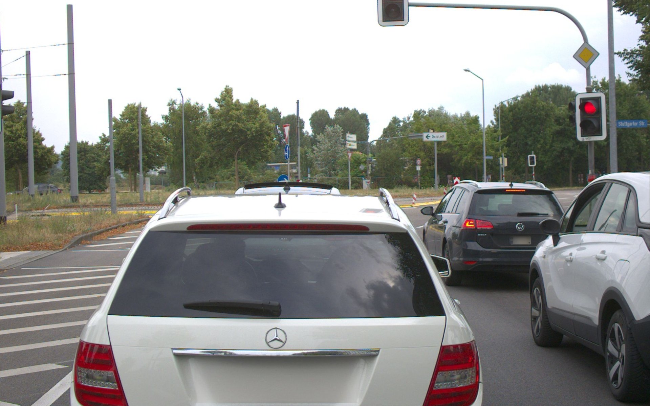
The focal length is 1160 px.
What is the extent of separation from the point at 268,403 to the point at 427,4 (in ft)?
68.2

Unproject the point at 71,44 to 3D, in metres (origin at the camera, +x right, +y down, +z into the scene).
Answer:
(-10.84, -6.65, 50.14)

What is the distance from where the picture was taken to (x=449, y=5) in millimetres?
24314

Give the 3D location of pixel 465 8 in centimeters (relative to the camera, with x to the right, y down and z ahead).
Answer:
(296, -393, 2413)

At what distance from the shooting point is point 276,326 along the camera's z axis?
14.2 ft

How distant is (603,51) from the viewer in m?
23.9

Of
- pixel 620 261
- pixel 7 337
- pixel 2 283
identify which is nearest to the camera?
pixel 620 261

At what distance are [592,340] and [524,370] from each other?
69 cm

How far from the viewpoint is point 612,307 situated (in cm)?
819

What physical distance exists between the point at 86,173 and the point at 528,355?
42039 mm

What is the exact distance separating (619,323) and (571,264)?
4.70 ft

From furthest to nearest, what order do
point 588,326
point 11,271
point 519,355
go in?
1. point 11,271
2. point 519,355
3. point 588,326

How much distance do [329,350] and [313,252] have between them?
373mm

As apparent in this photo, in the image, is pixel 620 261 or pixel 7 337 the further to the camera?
pixel 7 337

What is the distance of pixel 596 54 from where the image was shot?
24.0 meters

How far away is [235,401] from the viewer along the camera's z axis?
174 inches

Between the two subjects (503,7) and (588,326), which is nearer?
(588,326)

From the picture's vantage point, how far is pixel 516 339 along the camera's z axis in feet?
36.0

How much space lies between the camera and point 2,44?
29851 mm

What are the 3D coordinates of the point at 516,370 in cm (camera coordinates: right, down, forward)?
(154, 136, 923)

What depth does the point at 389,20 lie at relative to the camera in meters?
24.2

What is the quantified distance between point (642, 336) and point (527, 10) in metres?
17.4

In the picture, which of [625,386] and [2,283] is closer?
[625,386]
